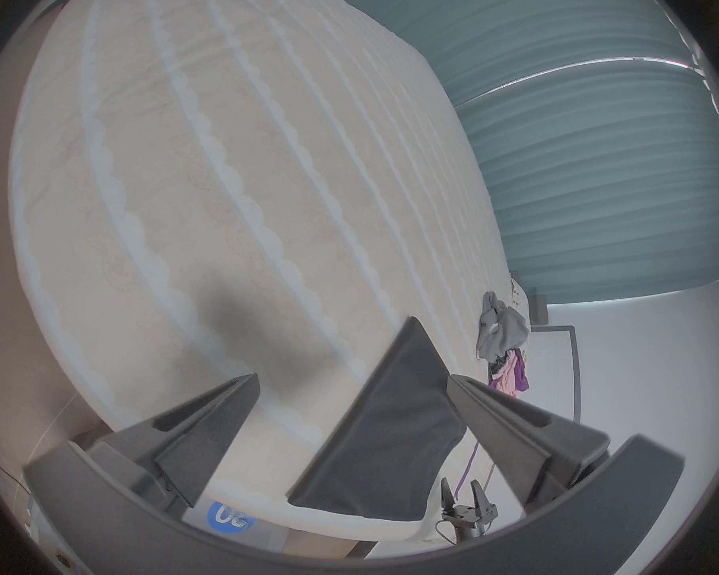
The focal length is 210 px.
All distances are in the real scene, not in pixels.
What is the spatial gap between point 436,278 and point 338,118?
0.914 ft

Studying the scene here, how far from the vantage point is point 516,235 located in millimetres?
1302

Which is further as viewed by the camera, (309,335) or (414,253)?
(414,253)

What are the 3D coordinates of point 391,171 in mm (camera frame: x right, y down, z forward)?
(47, -167, 271)

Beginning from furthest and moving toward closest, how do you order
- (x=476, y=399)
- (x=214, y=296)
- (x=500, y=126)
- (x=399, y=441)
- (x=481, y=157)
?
(x=481, y=157)
(x=500, y=126)
(x=399, y=441)
(x=214, y=296)
(x=476, y=399)

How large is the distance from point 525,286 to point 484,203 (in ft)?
3.788

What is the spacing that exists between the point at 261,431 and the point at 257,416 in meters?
0.013

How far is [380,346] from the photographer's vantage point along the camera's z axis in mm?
223

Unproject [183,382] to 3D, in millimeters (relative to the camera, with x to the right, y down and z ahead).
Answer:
(-107, 59, 95)

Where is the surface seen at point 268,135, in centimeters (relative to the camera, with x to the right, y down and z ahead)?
(-8.0, -13.4, 14.4)

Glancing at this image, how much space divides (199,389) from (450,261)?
0.423 metres

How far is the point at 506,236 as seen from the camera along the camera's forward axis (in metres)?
1.352

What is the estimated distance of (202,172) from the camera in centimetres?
10.9

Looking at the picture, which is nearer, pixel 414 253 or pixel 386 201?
pixel 386 201

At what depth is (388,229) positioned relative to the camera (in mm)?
249

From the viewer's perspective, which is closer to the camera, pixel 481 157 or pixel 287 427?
pixel 287 427

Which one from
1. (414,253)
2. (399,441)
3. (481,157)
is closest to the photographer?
(399,441)

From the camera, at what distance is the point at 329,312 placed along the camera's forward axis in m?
0.179

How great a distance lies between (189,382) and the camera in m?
0.097

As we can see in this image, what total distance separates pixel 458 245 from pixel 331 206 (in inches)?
13.94

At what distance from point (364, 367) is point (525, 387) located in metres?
0.760

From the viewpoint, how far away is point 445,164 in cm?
46.3

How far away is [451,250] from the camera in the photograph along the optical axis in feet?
1.313
